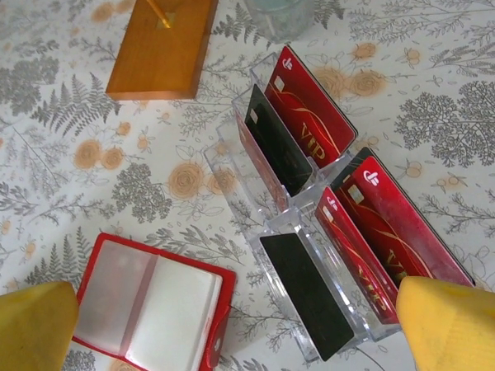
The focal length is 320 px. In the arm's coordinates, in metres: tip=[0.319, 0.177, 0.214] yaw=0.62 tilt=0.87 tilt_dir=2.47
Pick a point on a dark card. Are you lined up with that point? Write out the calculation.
Dark card: pixel (327, 326)
Going straight down, the gripper lands at: (300, 299)
Offset right in the picture ≈ 0.014 m
Offset up in the picture ≈ -0.017 m
Picture right, in the arm's axes = (cos(yaw), sin(yaw)) = (cos(0.62), sin(0.62)) = (0.814, 0.581)
Picture up, in the arm's axes = (-sin(yaw), cos(yaw)) = (-0.581, 0.814)
Move = offset right × picture right + offset up × picture up = 0.014 × (0.814, 0.581) + (-0.017) × (-0.581, 0.814) = (0.021, -0.006) m
Target = tip + move = (0.319, 0.177) + (0.021, -0.006) = (0.340, 0.171) m
Length of the move = √(0.021² + (-0.006)²) = 0.022 m
Lined up (within 0.02 m)? 0.022 ≥ 0.02, so no
